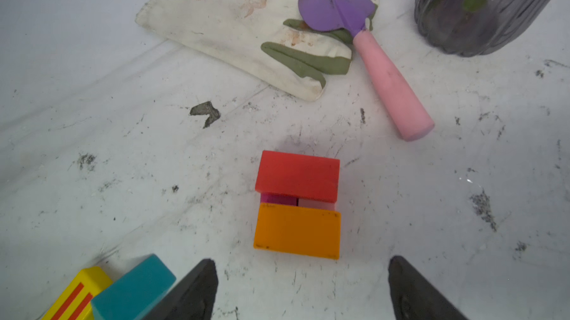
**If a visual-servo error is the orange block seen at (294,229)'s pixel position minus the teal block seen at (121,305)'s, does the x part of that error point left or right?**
Right.

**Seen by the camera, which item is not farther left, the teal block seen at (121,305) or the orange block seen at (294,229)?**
The orange block.

